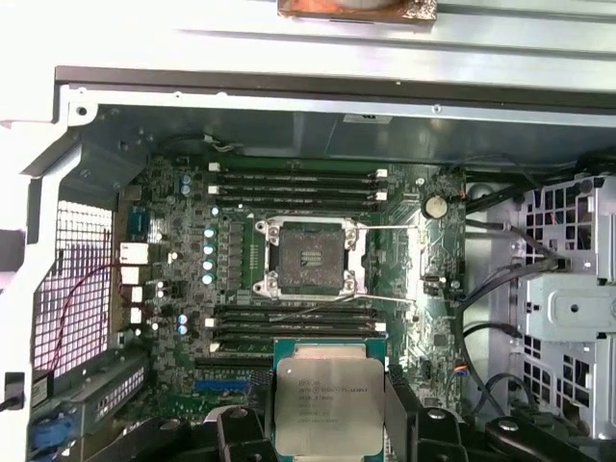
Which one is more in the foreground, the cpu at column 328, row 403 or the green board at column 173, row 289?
The cpu, it seems.
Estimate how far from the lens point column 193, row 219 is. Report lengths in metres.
It's roughly 0.345 m from the lens.
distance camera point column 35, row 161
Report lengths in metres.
Estimated at 0.199 m.
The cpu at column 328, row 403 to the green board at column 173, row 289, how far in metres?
0.231 m
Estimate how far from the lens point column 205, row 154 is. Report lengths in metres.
Roughly 0.338 m.
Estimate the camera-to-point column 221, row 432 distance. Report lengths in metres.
0.098 m from the camera.
